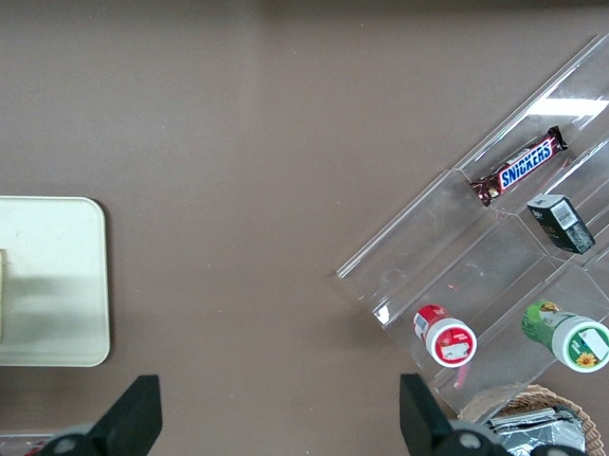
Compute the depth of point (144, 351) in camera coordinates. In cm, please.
approx. 63.8 cm
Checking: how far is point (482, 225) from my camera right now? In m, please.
approx. 0.611 m
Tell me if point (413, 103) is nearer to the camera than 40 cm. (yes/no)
no
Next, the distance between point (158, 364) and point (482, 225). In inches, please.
approx. 20.7 in
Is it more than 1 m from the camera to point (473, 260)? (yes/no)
no
